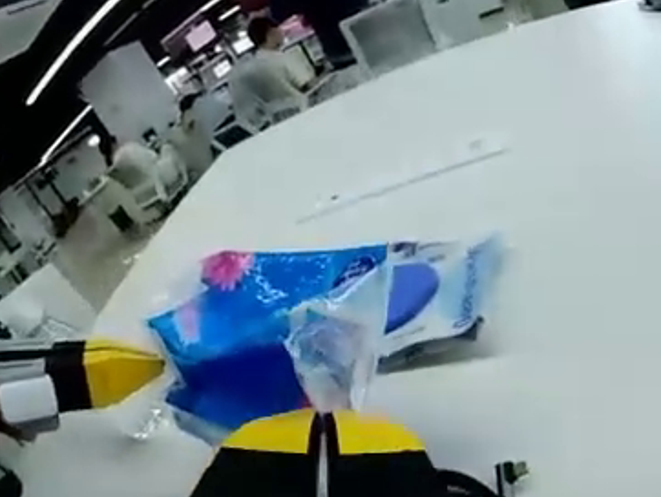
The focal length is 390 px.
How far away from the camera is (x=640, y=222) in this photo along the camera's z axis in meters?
0.233

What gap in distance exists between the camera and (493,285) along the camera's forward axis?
277mm

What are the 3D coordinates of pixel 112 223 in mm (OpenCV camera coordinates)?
(-2973, -327, 4665)

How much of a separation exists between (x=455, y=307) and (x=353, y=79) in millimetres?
2315

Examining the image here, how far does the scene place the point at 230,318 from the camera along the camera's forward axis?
0.594 feet

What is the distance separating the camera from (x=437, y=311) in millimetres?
273

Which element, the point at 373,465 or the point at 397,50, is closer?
the point at 373,465

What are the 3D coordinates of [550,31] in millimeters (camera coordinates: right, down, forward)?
(485, -467, 644)

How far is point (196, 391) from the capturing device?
181 millimetres

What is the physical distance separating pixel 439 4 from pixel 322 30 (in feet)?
3.150

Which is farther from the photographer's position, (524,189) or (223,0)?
(223,0)

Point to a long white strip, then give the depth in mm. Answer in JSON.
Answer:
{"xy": [400, 181], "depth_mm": 464}

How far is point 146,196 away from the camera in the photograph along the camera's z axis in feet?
9.978

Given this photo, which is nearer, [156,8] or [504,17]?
[504,17]

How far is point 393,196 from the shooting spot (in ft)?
1.479

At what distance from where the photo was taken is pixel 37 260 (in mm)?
4222

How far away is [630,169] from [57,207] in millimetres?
5929

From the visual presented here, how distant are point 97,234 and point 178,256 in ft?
16.173
